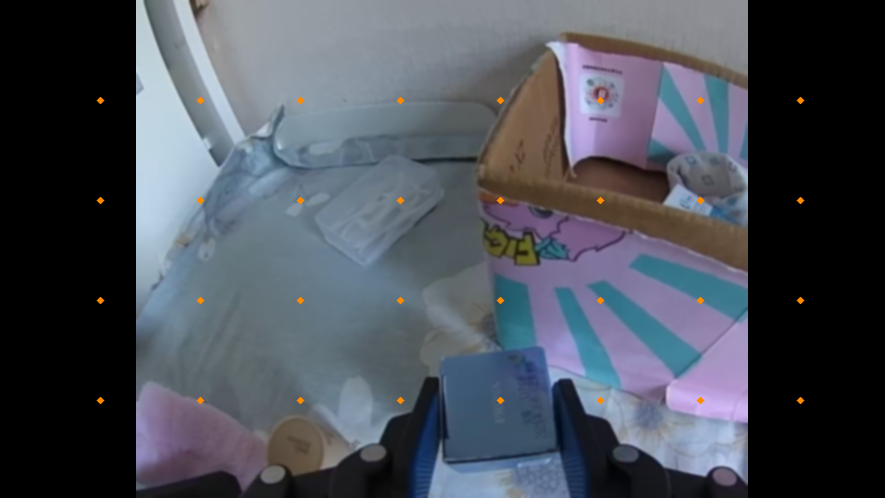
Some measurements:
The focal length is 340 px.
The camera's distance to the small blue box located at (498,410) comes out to 95 mm.
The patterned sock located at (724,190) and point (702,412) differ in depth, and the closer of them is point (702,412).
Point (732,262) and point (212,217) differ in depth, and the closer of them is point (732,262).
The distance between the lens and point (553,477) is 117 mm.
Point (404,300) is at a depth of 197 mm.
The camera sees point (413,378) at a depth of 163 mm.
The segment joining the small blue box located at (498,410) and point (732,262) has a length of 79 mm.
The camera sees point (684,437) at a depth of 110 mm.
